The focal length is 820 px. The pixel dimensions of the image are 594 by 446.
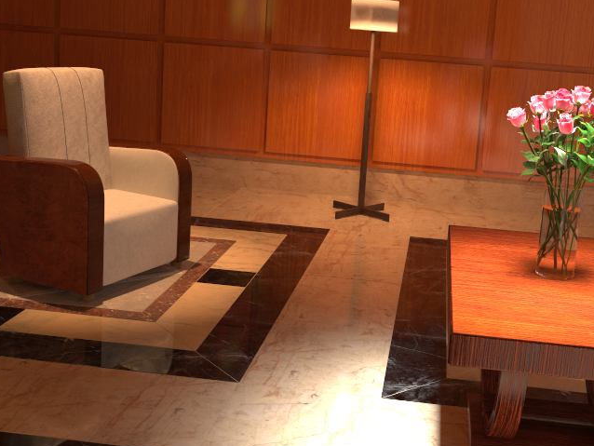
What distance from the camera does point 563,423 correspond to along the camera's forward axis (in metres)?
2.58

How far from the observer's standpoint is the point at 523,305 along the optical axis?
2.26 meters

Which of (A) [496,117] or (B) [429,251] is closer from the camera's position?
(B) [429,251]

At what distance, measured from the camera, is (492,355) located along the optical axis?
2025 millimetres

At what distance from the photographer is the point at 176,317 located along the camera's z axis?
11.7ft

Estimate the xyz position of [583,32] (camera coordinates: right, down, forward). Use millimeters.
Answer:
(1999, -1330, 5550)

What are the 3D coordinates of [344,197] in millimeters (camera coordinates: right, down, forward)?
(350, -187, 6112)

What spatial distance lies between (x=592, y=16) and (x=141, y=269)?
3.59 m

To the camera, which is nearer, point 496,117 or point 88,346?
point 88,346

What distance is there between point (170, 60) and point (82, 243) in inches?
111

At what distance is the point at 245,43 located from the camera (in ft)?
19.7

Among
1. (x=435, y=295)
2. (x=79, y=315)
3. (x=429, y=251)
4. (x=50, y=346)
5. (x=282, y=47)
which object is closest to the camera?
(x=50, y=346)

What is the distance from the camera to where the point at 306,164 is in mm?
6175

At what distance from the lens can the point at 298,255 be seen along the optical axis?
15.0 ft

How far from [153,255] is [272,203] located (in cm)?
190

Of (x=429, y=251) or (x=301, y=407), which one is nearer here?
(x=301, y=407)

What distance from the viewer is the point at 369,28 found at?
16.3 feet

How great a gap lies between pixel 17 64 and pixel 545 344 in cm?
533

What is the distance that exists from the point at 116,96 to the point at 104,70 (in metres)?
0.21

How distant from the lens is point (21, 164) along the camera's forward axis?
3.69m

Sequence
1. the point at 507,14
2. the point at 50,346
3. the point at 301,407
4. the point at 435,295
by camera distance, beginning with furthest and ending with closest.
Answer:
1. the point at 507,14
2. the point at 435,295
3. the point at 50,346
4. the point at 301,407

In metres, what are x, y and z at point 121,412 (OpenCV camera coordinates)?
(-0.55, 0.60, 2.73)

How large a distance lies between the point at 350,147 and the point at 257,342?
115 inches
